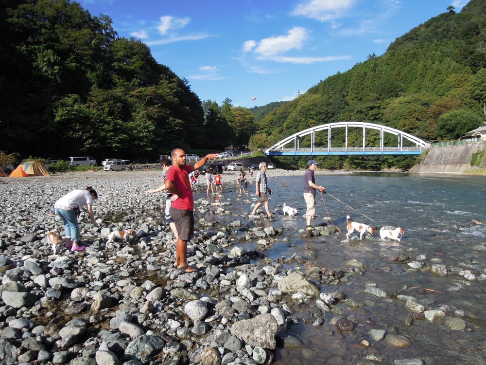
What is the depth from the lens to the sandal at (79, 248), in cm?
612.0
